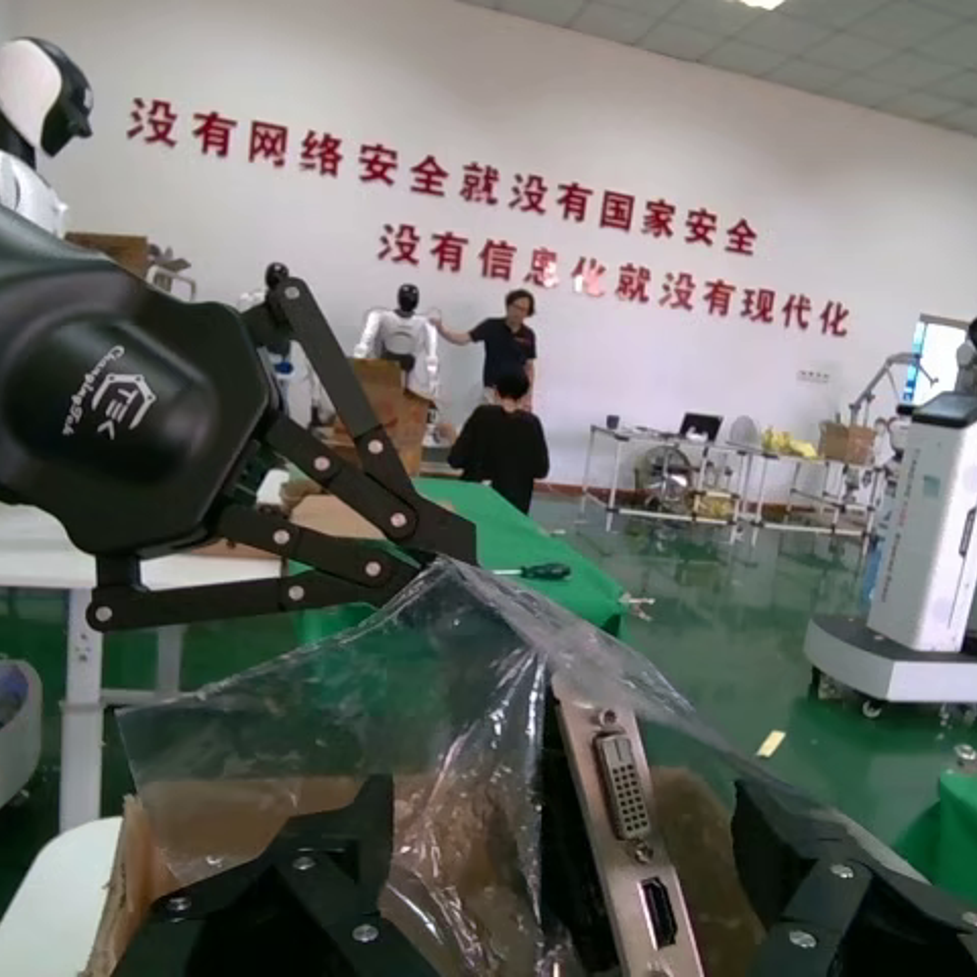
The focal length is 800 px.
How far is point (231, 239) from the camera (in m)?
5.243
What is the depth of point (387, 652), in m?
0.186
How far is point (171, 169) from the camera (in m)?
5.065
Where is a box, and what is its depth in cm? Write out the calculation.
Location: (845, 442)
Opposite edges: (821, 440), (872, 446)
Size in pixels = √((872 - 821)² + (446 - 440)²) = 51 px
True size ≈ 34.8 cm
Distance = focal length × true size / size in pixels = 800 × 34.8 / 51 = 545.9 cm
